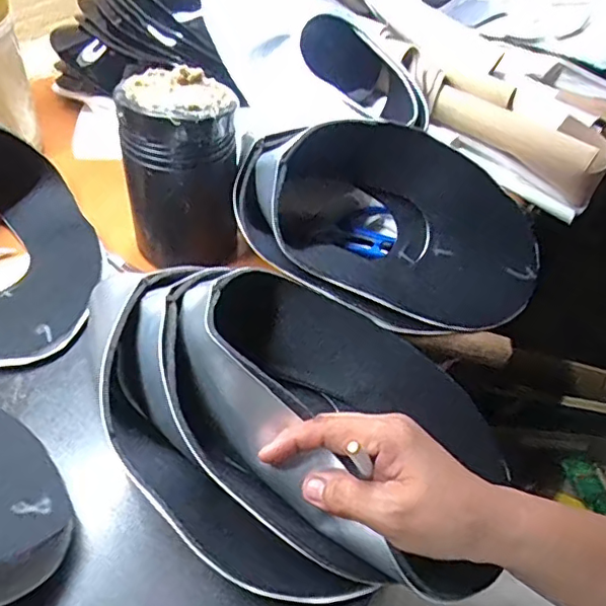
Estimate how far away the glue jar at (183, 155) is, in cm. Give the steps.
Edge pixels: (173, 68), (182, 265)
Physical size: about 17.3 cm
Apparent size = sqrt((182 - 173)^2 + (265 - 68)^2) = 197 px
Focal length: about 570 px
Distance from the camera = focal length * physical size / apparent size = 570 * 17.3 / 197 = 50.1 cm
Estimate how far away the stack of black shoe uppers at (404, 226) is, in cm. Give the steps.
Edge pixels: (243, 150), (528, 302)
Physical size: about 27.7 cm
Apparent size = sqrt((528 - 243)^2 + (302 - 150)^2) = 323 px
Distance from the camera = focal length * physical size / apparent size = 570 * 27.7 / 323 = 48.9 cm
